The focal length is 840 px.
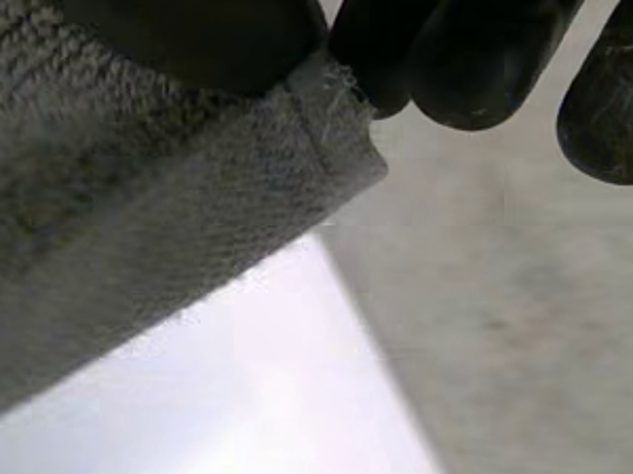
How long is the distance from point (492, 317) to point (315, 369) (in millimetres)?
152

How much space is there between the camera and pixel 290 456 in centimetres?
57.3

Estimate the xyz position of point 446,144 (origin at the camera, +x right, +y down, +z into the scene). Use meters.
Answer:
(0.106, -0.075, 0.667)

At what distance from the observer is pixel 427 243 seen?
69.1 centimetres

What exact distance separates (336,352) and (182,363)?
0.17 meters

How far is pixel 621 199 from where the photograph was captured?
2.011ft

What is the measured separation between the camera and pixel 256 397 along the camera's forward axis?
0.58 metres

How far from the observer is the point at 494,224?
2.172 ft

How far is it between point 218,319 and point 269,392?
6.3cm

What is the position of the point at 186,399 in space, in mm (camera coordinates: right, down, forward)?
(-79, 99, 522)

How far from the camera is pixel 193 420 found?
0.52 m

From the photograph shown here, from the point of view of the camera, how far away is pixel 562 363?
2.158 feet

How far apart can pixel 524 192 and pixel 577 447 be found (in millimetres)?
209

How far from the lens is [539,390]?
67.0 centimetres

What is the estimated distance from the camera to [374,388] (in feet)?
2.29

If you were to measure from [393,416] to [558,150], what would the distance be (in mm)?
257

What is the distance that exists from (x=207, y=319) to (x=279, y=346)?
7.1 cm

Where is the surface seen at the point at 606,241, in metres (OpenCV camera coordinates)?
(0.221, 0.003, 0.624)
